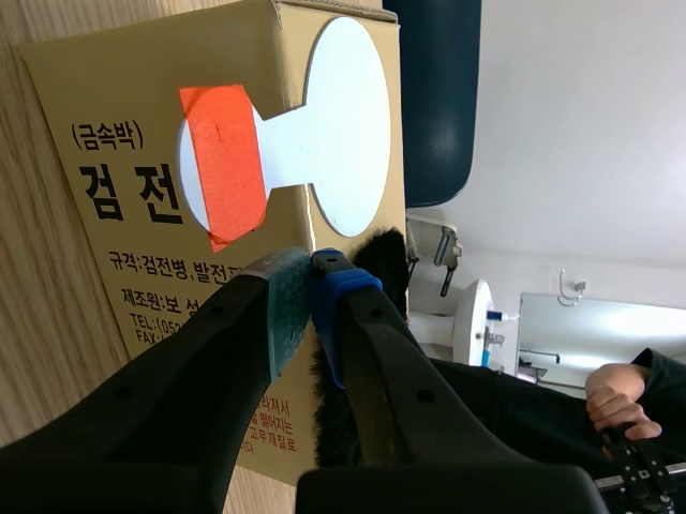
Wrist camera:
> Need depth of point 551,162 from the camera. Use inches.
60.1 inches
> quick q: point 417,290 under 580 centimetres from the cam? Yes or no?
yes
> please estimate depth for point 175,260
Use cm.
14.7 centimetres
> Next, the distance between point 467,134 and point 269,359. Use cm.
65.6 centimetres
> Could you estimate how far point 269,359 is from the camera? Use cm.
10.2 centimetres
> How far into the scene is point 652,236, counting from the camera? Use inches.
71.4 inches
